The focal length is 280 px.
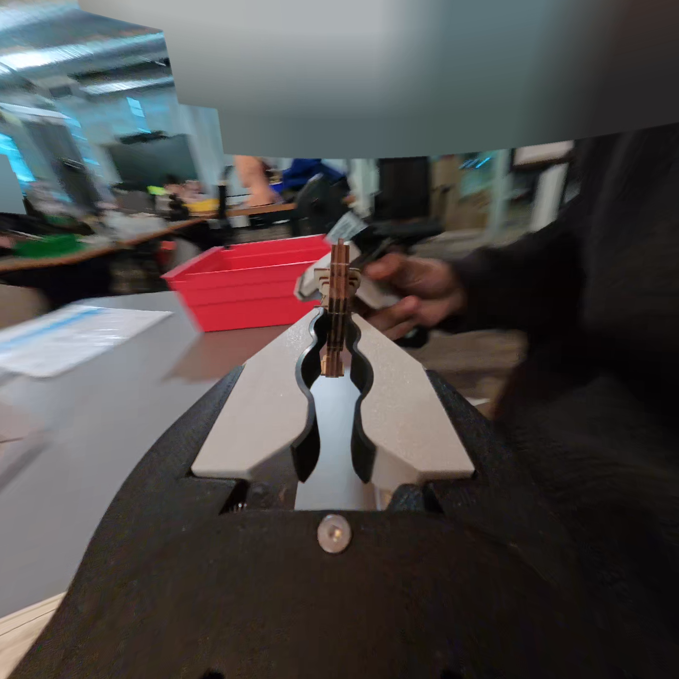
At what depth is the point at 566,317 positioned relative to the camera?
11.46 inches

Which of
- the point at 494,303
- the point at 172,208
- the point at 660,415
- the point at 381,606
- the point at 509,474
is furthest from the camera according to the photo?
the point at 172,208

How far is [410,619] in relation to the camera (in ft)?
0.135

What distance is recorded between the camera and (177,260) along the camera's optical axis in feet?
9.877

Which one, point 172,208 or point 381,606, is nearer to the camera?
point 381,606

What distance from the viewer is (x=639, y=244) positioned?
16.2 cm

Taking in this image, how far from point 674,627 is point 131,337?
64.6 centimetres

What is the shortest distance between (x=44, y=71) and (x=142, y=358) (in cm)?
653.8

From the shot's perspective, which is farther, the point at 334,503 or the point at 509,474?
the point at 334,503

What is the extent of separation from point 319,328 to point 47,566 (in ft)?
0.847

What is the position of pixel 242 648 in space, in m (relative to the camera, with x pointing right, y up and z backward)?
(-0.013, -0.042, -0.039)

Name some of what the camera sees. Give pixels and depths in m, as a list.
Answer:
- wooden model (337, 305): 0.132 m
- dark sleeve (551, 294): 0.295 m

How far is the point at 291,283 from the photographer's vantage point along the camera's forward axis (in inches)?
16.78

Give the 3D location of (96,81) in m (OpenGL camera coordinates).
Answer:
(-4.047, 4.289, -4.742)

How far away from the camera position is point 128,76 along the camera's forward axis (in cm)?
472.4

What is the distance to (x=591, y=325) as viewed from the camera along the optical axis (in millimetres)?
202

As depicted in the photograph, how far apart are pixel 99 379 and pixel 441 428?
484mm

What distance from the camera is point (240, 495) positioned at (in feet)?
0.198
